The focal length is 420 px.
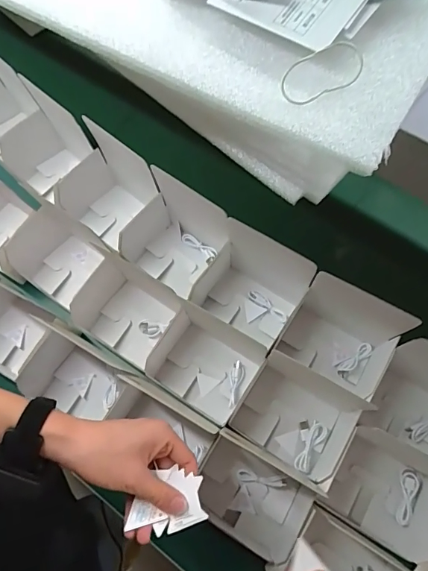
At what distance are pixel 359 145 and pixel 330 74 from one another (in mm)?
47

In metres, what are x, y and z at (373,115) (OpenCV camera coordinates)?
(0.088, -0.094, 0.233)

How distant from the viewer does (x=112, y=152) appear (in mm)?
700

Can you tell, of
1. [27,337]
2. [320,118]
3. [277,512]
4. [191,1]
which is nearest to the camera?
[320,118]

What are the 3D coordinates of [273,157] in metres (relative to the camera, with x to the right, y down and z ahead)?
(0.038, -0.082, 0.268)

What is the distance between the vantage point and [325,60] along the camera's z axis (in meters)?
0.237

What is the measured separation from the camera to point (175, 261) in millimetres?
759

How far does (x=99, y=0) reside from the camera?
48.8 cm

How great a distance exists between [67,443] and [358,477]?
0.452 metres

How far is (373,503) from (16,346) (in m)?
0.625

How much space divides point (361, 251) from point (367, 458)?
1.152 feet

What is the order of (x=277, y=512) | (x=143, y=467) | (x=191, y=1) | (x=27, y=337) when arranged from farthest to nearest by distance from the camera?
(x=27, y=337) → (x=277, y=512) → (x=143, y=467) → (x=191, y=1)

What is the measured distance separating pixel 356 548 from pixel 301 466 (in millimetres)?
131

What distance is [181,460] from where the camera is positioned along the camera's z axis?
16.84 inches

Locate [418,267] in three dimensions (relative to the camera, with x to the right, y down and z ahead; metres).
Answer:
(0.365, -0.031, 0.747)

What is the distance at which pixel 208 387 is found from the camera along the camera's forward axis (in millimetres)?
684

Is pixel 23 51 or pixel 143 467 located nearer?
pixel 143 467

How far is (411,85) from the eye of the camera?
0.237 meters

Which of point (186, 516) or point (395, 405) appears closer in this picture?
point (186, 516)

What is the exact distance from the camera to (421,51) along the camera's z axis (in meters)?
0.245

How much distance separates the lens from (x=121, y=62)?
0.264 meters

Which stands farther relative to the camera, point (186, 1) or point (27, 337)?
point (27, 337)

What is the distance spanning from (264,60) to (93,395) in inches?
22.75
